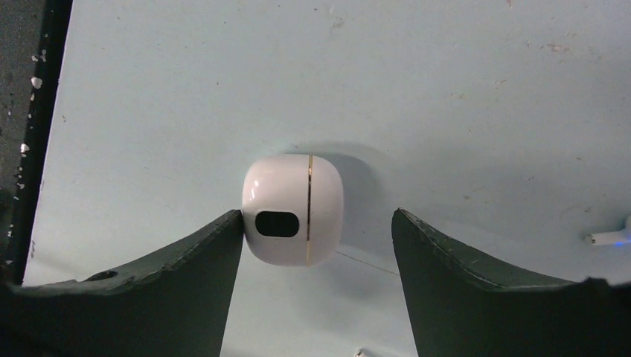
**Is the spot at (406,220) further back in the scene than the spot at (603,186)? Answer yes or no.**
no

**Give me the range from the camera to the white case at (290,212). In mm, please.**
133 millimetres

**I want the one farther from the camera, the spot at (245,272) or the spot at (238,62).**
the spot at (245,272)

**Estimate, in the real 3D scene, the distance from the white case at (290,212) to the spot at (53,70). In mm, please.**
118 millimetres

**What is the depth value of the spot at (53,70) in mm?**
135 millimetres

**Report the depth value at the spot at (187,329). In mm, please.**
87 millimetres

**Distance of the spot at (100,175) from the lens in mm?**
152 millimetres

